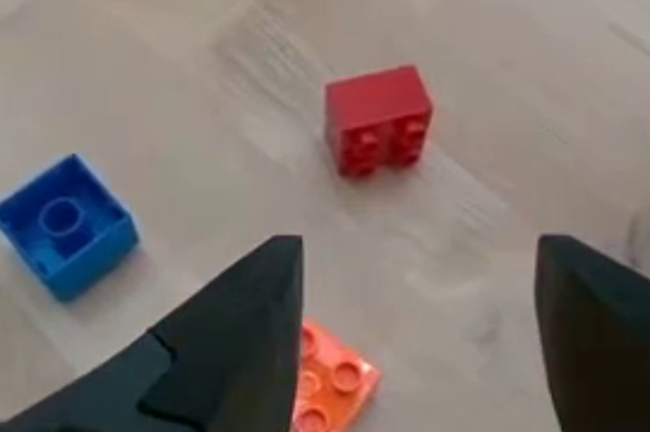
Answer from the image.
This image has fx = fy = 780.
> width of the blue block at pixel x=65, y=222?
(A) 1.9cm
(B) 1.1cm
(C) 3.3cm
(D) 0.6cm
C
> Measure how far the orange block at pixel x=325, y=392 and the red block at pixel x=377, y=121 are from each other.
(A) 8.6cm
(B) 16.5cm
A
